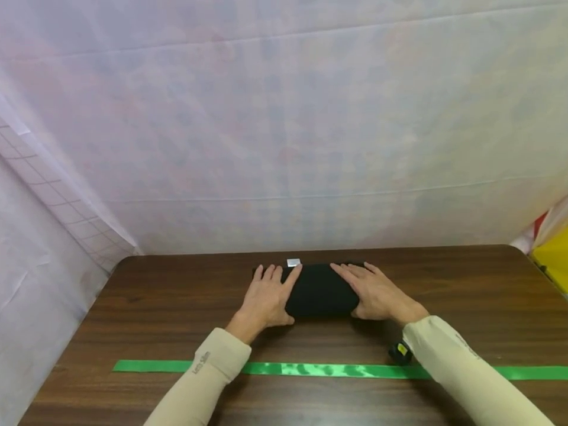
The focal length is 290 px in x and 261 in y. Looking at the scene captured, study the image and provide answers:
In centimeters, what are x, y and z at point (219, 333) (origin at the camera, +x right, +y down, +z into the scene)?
(-10.0, 20.7, 44.5)

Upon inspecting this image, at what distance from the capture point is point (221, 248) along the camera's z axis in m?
0.72

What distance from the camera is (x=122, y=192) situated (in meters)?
0.58

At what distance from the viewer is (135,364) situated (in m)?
0.52

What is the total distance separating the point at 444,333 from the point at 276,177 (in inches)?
14.62

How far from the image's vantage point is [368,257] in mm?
739

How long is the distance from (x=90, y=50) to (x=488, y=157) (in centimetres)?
63.3

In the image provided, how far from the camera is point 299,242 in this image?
0.70m

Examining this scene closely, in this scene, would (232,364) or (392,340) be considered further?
(392,340)

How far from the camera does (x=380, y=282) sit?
0.53 meters

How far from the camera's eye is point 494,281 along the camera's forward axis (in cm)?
64.9

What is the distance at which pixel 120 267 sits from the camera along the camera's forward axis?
0.75 meters

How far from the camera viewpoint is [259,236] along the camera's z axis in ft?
2.22

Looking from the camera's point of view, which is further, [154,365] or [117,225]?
[117,225]

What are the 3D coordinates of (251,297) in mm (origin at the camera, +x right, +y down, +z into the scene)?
(-59, 168, 519)

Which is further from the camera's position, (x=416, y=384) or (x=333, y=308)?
(x=333, y=308)

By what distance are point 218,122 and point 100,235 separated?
407 mm

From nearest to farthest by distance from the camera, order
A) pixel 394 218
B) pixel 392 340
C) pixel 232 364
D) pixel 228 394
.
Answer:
pixel 232 364 → pixel 228 394 → pixel 392 340 → pixel 394 218

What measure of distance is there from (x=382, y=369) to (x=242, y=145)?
483 mm

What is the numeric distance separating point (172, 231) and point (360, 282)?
0.43m

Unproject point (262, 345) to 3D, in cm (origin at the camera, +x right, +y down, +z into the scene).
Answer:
(-4.1, 27.4, 53.9)

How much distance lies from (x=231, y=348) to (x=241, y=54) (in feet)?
1.50

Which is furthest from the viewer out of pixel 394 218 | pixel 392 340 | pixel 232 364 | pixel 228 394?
pixel 394 218
